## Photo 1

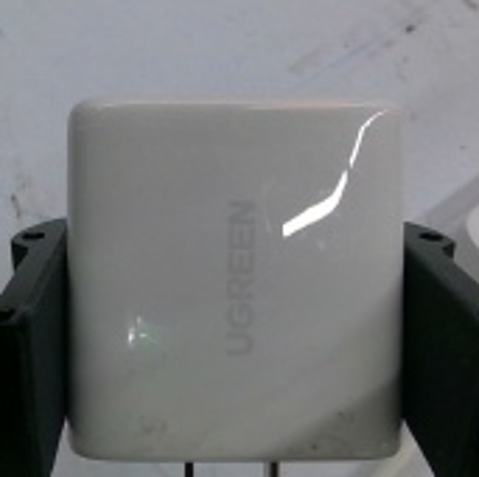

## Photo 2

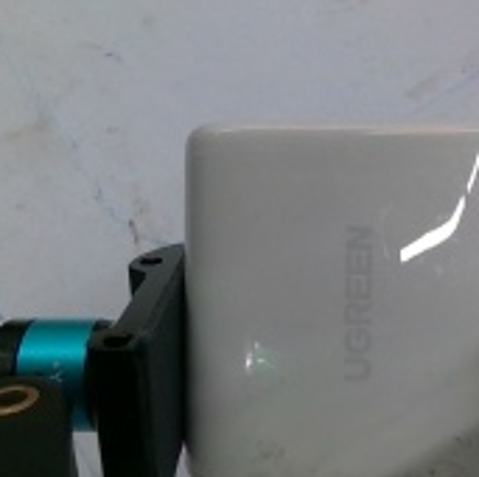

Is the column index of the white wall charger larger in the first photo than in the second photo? No.
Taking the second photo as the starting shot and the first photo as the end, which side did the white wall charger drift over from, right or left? Right.
